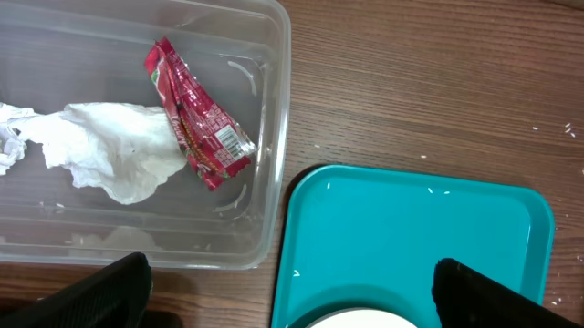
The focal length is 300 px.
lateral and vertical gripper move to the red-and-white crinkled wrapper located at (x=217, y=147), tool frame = 0.071 metres left, 0.036 metres down.
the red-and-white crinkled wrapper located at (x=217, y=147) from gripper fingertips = 0.203 metres.
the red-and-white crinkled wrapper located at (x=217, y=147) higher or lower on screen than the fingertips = Higher.
